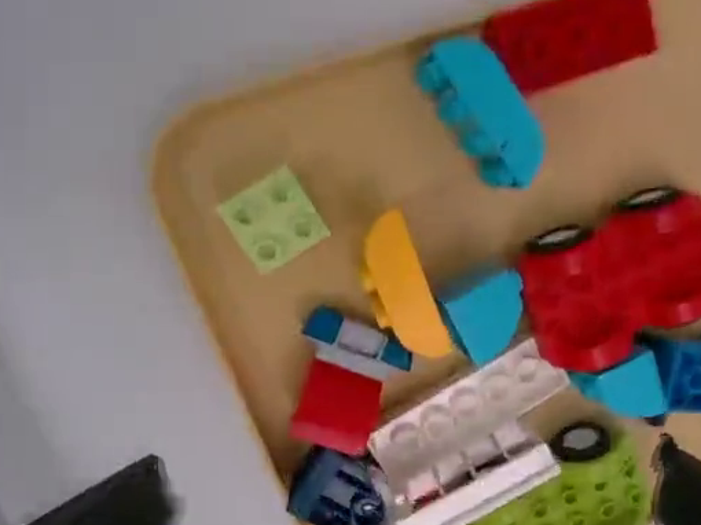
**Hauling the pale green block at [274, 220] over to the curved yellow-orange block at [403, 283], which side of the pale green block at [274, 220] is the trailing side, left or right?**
left

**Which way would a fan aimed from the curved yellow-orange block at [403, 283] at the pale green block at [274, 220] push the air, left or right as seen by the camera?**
left

